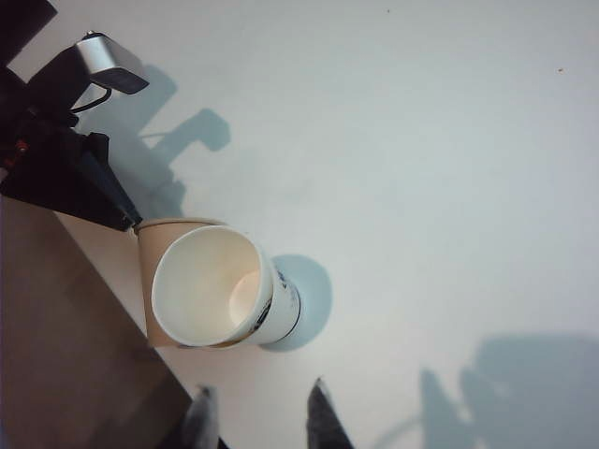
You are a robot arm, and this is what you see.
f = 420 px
Relative to the gripper, the white cups at (216, 299) is on the left.
The gripper's remaining advance to be level with the white cups at (216, 299) is 0.198 meters.
